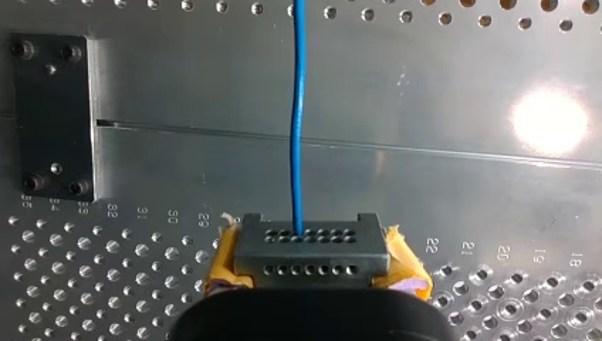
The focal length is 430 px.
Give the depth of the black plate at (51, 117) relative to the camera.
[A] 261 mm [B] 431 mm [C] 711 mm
A
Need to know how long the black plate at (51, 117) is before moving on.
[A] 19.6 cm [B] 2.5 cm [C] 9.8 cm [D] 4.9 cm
C
